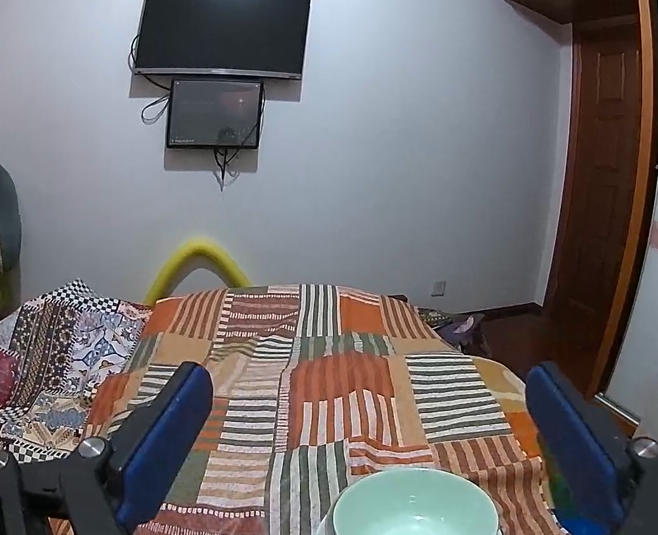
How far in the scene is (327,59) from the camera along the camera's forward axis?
160.2 cm

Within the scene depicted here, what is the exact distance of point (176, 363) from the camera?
75.9cm

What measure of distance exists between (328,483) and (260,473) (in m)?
0.09

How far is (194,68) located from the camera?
1.39 meters

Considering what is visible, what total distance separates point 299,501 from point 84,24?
1876 millimetres

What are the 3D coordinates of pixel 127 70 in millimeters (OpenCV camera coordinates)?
(-886, -821, 1355)

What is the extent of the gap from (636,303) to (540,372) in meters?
1.53

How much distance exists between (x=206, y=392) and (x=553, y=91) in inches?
105.62

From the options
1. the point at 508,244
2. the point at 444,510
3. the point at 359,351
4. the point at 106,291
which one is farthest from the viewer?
the point at 508,244

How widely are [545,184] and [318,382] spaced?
7.357ft

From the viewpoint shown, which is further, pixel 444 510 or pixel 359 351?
pixel 359 351

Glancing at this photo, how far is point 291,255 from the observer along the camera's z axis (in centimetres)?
182.8

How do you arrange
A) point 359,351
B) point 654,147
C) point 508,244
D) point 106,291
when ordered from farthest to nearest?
1. point 508,244
2. point 106,291
3. point 654,147
4. point 359,351

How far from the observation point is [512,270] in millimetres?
2313

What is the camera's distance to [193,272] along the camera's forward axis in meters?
1.69

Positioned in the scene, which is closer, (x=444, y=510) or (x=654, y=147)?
(x=444, y=510)

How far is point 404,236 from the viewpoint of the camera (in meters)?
1.99

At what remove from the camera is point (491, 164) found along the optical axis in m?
2.03

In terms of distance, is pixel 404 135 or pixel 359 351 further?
pixel 404 135

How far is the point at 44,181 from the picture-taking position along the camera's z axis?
136.4cm

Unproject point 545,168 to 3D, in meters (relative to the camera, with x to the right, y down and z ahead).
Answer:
(1.381, -0.638, 2.171)

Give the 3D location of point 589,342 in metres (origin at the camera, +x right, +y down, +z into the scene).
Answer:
(1.543, 0.467, 1.936)

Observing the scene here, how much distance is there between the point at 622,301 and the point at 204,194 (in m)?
1.78
